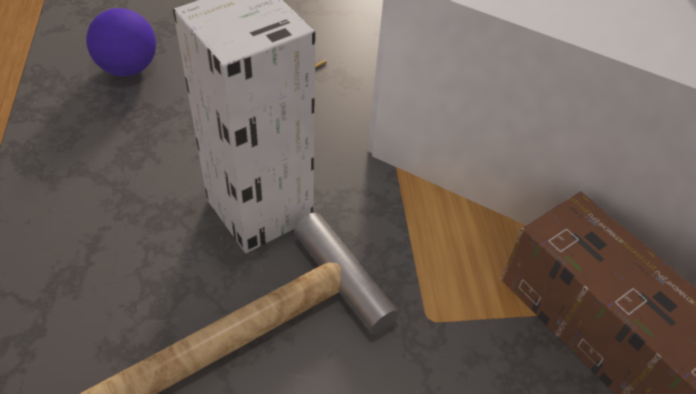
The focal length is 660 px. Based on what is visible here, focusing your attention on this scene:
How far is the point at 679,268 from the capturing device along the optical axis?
52.7 cm

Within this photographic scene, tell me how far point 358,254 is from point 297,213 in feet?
0.203

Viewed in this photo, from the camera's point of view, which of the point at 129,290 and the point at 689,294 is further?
the point at 129,290

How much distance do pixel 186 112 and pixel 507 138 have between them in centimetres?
31.6

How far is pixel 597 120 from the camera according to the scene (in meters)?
0.475

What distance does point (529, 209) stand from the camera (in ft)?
1.868

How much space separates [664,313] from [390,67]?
27.5cm

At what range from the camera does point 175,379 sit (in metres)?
0.463

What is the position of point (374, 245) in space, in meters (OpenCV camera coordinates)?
(0.023, 0.041, 0.563)

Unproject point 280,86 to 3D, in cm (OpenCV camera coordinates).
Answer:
(-4.5, -7.3, 44.1)

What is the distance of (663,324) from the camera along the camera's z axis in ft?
1.459

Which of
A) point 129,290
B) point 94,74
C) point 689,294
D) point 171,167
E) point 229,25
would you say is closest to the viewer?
point 229,25

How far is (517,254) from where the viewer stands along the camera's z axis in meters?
0.511

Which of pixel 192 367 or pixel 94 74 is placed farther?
pixel 94 74

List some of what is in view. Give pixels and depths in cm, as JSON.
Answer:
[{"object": "hammer", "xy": [265, 314], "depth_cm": 48.9}, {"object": "box", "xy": [251, 112], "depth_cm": 44.1}, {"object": "ball", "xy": [121, 42], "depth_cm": 63.6}]

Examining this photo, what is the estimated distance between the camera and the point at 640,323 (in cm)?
44.4

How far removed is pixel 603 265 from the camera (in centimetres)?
47.3

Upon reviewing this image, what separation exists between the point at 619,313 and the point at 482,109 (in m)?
0.182
